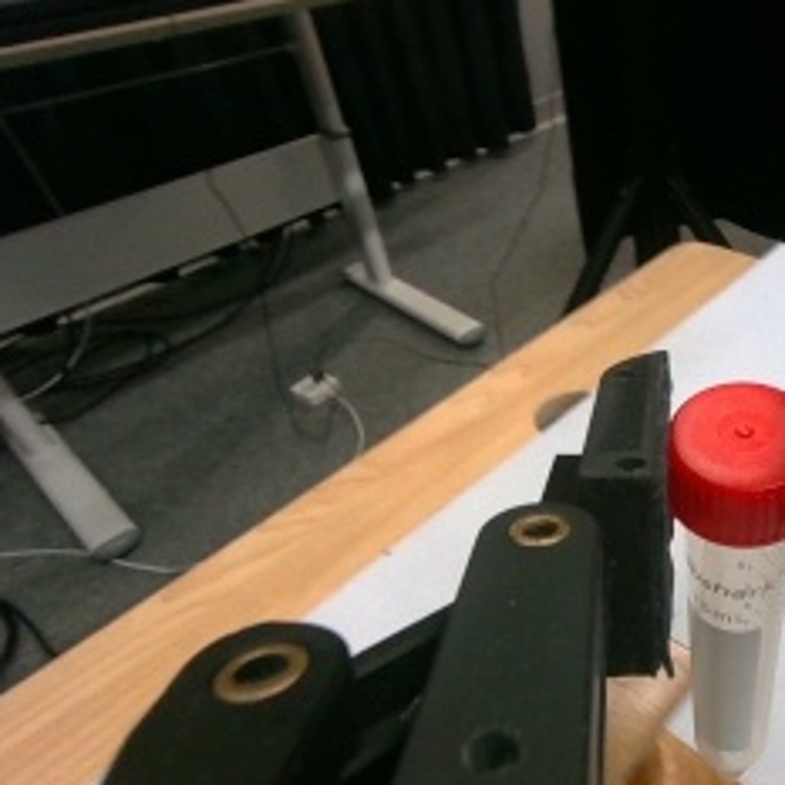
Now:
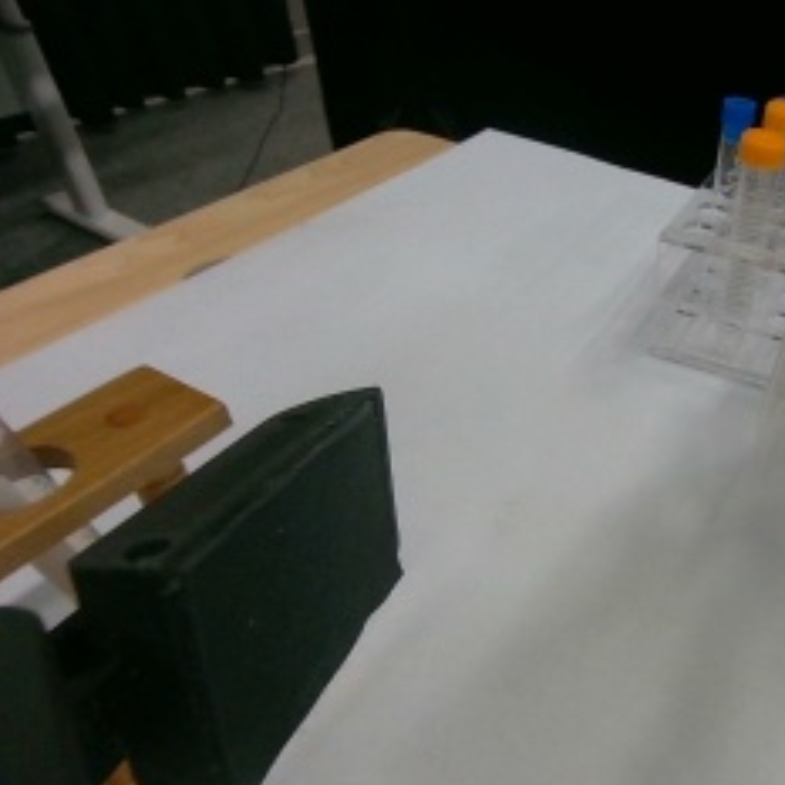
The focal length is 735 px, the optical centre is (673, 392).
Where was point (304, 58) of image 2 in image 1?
[541, 125]
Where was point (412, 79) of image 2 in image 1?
[653, 151]
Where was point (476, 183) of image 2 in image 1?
[783, 309]
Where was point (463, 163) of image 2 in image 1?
[767, 285]
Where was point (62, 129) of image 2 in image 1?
[364, 212]
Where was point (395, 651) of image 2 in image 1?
out of view
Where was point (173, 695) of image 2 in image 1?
on the gripper
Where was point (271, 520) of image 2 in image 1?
on the gripper
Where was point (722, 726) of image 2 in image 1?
out of view
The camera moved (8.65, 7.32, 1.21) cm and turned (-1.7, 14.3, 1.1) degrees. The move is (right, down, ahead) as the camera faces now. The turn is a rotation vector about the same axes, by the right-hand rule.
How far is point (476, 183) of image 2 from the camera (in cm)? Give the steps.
Same point in image 1: (783, 309)
Lens distortion: small
Without the rotation = (783, 309) rotated by (1.7, -14.3, -1.1) degrees = (597, 287)
Shift in x = 597 − 476 = 121 px
Pixels from centre = 597 − 673 = -76 px
Depth = (focal length × move right − pixels from centre × move ahead) / shift = (735 × 8.65 − (-76) × 1.21) / 121 = (6357.75 − (-91.96)) / 121 = 6449.71 / 121 = 53.3 cm
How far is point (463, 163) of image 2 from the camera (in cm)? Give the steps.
Same point in image 1: (767, 285)
Lens distortion: small
Without the rotation = (767, 285) rotated by (1.7, -14.3, -1.1) degrees = (580, 263)
Shift in x = 580 − 463 = 117 px
Pixels from centre = 580 − 673 = -93 px
Depth = (focal length × move right − pixels from centre × move ahead) / shift = (735 × 8.65 − (-93) × 1.21) / 117 = (6357.75 − (-112.53)) / 117 = 6470.28 / 117 = 55.3 cm
